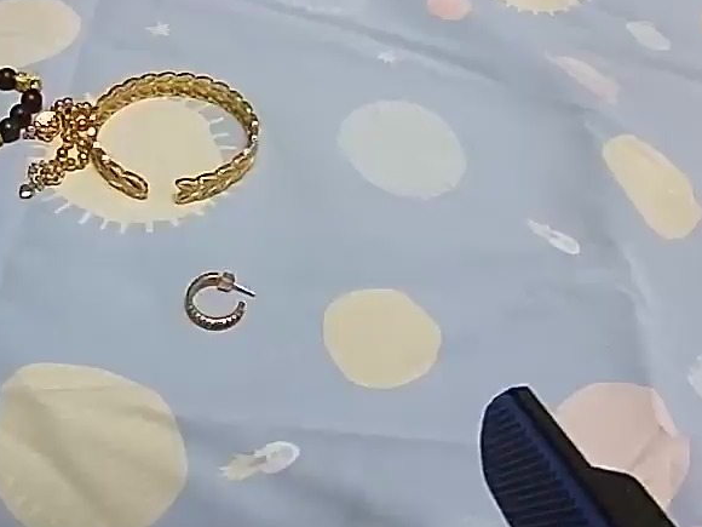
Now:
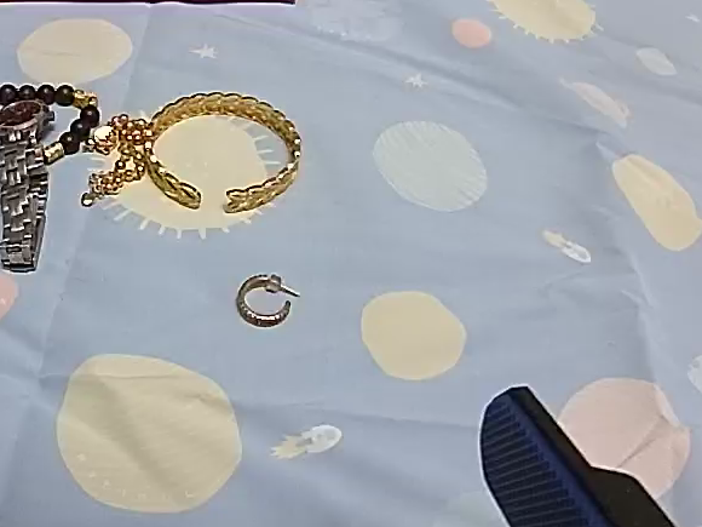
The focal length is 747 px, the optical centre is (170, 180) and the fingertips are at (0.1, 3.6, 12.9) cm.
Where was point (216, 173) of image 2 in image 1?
[166, 160]
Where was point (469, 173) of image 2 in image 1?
[445, 157]
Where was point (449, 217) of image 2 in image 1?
[423, 205]
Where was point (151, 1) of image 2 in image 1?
out of view
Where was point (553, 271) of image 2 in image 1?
[538, 264]
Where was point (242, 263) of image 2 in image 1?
[192, 259]
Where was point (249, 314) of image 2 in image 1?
[199, 316]
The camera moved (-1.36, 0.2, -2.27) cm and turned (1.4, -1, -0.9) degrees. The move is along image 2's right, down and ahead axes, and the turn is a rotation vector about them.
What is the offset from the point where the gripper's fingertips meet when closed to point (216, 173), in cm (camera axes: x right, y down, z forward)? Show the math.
In image 1: (166, 160)
Lens distortion: small
Corrected for the turn = (166, 160) rotated by (-1.4, 1, 0.9) degrees = (179, 178)
Shift in x = 179 - 216 = -37 px
Pixels from centre = 179 - 170 = 9 px
Depth = (focal length * move right - pixels from centre * move ahead) / shift = (747 * (-1.36) - 9 * (-2.27)) / (-37) = (-1015.92 - (-20.43)) / (-37) = -995.49 / (-37) = 26.9 cm
Right of the camera = (x - centre x) * depth / focal length = (216 - 170) * 26.9 / 747 = 1.7 cm
Down from the camera = (y - centre y) * depth / focal length = (173 - 180) * 26.9 / 747 = -0.3 cm
From the fingertips = (right, down, depth) - fingertips = (1.7, -0.3, 26.9) - (0.1, 3.6, 12.9) = (1.6, -3.9, 14.0) cm
Between the fingers? no
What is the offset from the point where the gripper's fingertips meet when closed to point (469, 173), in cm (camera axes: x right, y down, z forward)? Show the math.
In image 1: (445, 157)
Lens distortion: too large to triangulate
Estimated depth ≈ 27.3 cm
Right of the camera ≈ 11.6 cm
Down from the camera ≈ -0.3 cm
From the fingertips = (right, down, depth) - fingertips = (11.6, -0.3, 27.3) - (0.1, 3.6, 12.9) = (11.5, -3.9, 14.4) cm
Between the fingers? no
